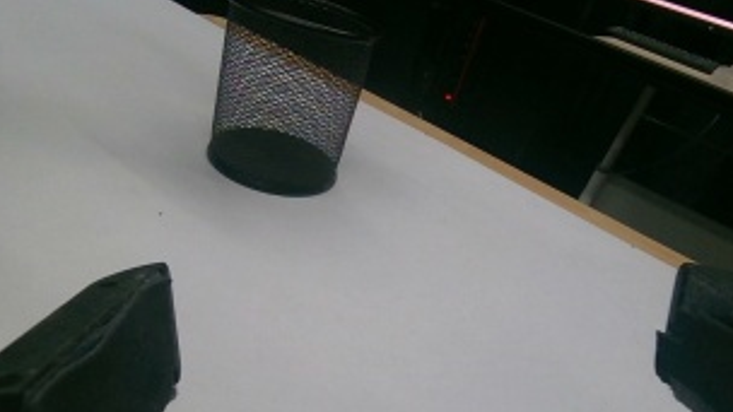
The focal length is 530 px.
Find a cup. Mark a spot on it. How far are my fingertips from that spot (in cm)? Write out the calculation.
Where the fingertips would meet: pixel (416, 278), depth: about 11.2 cm
Cup: pixel (300, 42), depth: about 26.3 cm
Forward = object depth - fingertip depth = 26.3 - 11.2 = 15.1 cm
Right of the fingertips: about -4.6 cm
Down from the fingertips: about -11.0 cm
Distance = sqrt(forward^2 + right^2 + down^2) = sqrt(15.1^2 + (-4.6)^2 + (-11.0)^2) = 19.2 cm
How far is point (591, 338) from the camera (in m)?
0.282
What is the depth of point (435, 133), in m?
0.562
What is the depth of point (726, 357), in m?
0.076
